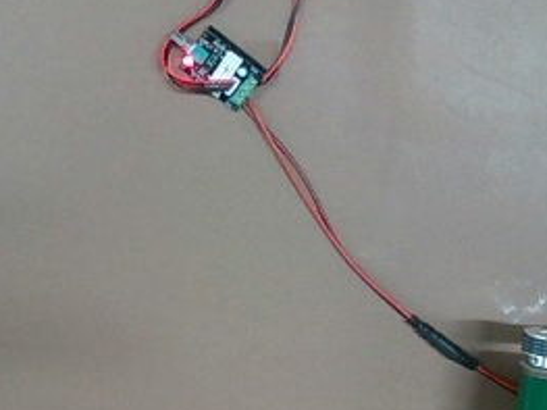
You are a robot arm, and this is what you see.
The spot at pixel column 96, row 98 sits 543 millimetres from the camera.
The range from the camera to the spot at pixel column 67, row 190 is 548 millimetres.
Along the camera's viewing axis, the spot at pixel column 198, row 121 is 550 millimetres out.
